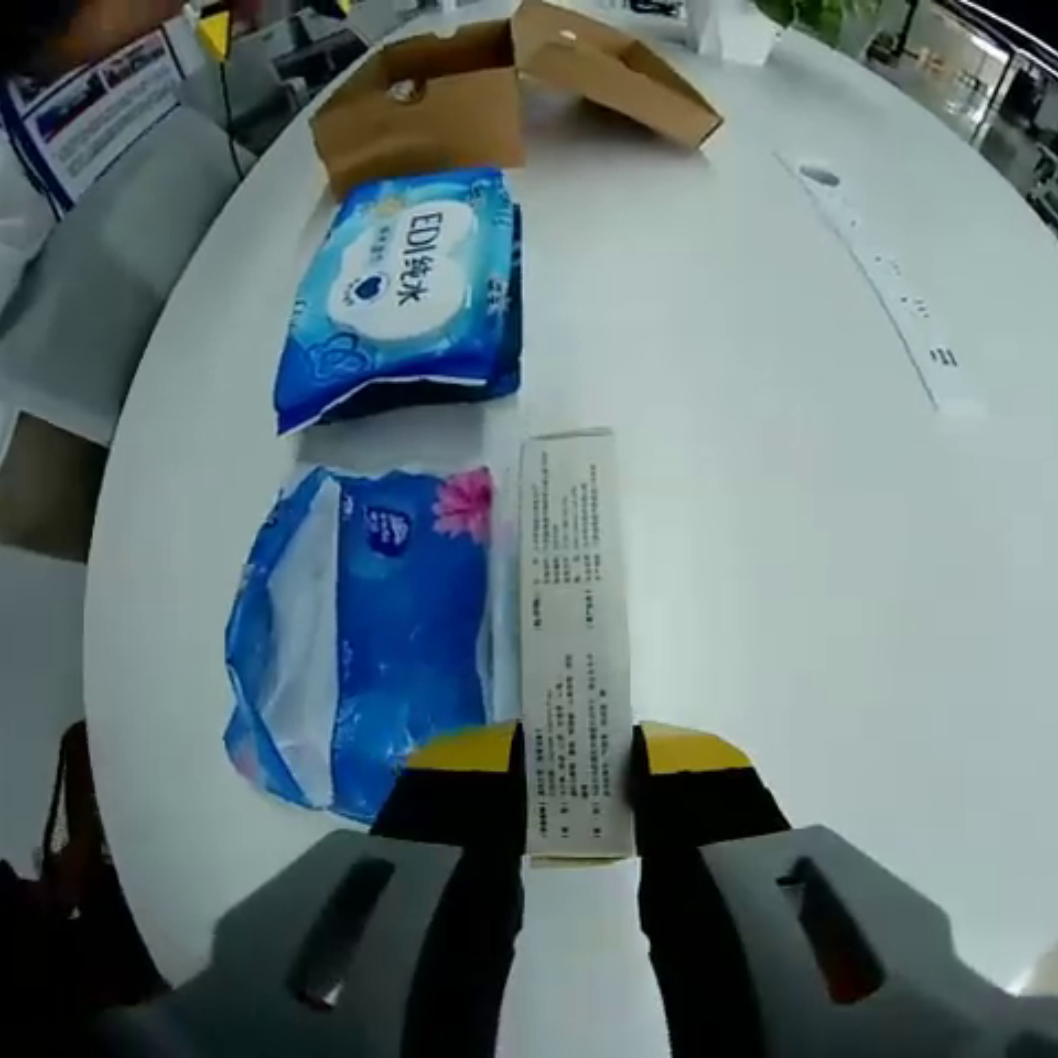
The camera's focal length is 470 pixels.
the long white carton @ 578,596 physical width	2.6 cm
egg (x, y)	not in this picture
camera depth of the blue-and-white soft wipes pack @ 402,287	18.9 cm
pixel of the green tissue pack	green tissue pack not found
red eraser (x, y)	not in this picture
